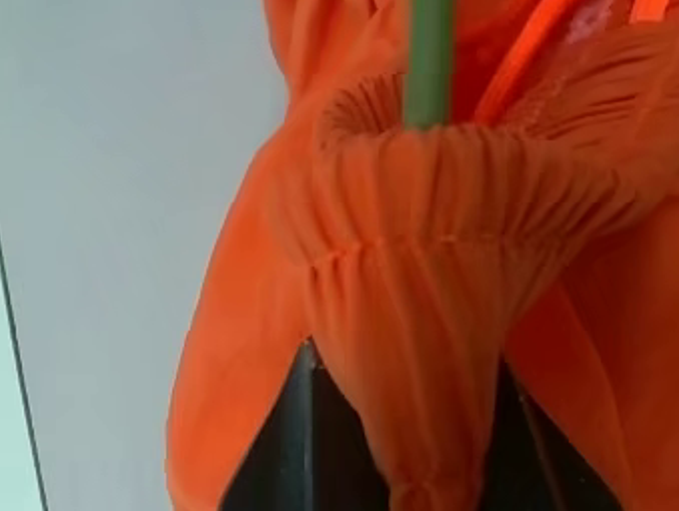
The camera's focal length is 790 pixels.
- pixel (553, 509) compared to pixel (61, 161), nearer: pixel (553, 509)
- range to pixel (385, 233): 62 mm
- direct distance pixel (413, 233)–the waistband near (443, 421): 15 mm
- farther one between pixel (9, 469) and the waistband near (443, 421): pixel (9, 469)
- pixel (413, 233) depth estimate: 62 mm
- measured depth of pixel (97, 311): 279 mm
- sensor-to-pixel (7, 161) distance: 319 mm
